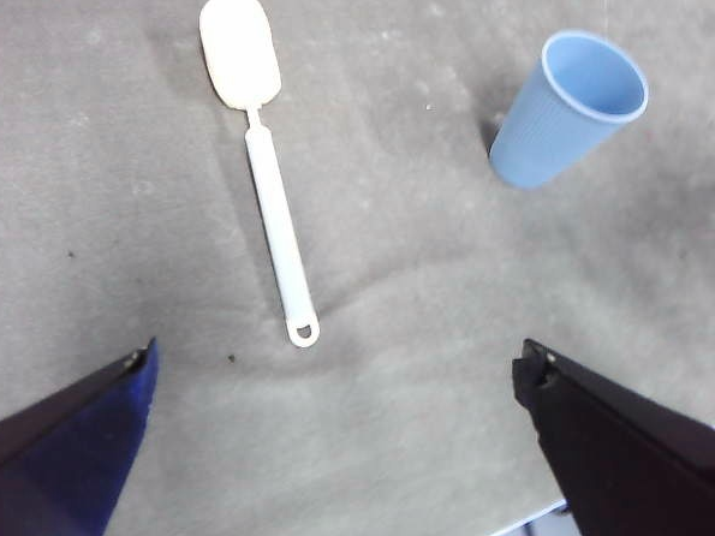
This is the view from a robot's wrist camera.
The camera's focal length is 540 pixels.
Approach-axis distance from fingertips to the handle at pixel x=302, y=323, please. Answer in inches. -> 8.1 inches.
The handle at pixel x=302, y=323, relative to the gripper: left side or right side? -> Left for the handle at pixel x=302, y=323.
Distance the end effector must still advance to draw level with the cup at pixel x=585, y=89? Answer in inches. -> Something like 12.6 inches.
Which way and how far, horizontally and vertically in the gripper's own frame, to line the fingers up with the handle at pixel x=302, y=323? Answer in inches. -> Move the gripper 1.0 inches left and 4.0 inches down.
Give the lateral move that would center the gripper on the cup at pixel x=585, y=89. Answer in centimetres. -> 18.8 centimetres right, roughly.
